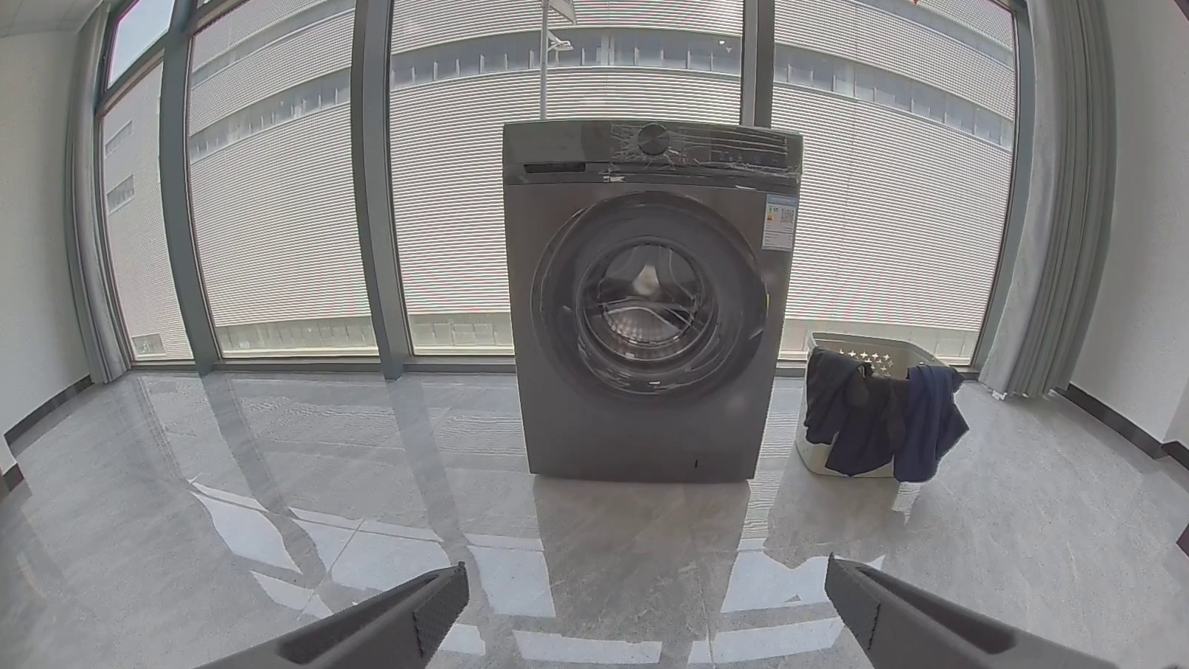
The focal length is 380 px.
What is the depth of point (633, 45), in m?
1.143
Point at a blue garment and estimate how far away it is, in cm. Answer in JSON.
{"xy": [936, 423], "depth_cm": 82.1}
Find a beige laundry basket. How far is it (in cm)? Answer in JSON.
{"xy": [892, 356], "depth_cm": 108.1}
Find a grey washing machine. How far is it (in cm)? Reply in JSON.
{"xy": [650, 238], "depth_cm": 72.3}
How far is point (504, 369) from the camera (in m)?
1.627
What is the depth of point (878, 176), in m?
1.359
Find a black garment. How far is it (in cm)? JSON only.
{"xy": [853, 408], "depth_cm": 85.0}
